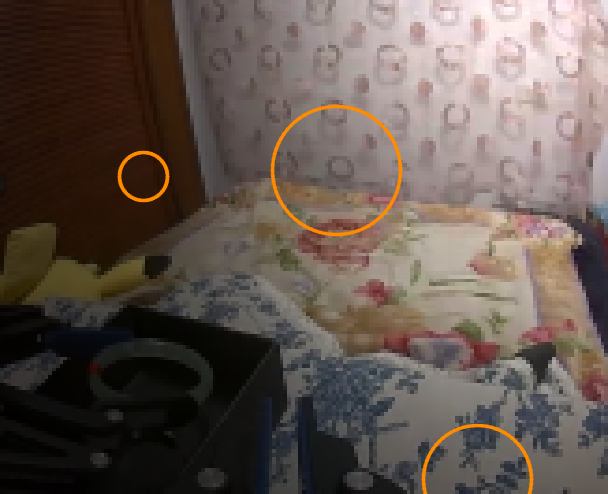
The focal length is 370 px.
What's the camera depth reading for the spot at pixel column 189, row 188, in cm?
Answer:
164.7 cm.
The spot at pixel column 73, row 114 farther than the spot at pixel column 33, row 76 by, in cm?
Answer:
16.0 cm.
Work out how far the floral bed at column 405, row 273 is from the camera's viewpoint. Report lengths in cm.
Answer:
88.9 cm.
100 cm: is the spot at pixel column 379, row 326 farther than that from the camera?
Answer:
No.
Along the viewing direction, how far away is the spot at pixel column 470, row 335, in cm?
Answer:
65.4 cm.
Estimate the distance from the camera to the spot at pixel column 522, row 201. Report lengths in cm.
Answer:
173.4 cm.
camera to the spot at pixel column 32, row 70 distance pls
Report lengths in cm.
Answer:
71.3 cm.
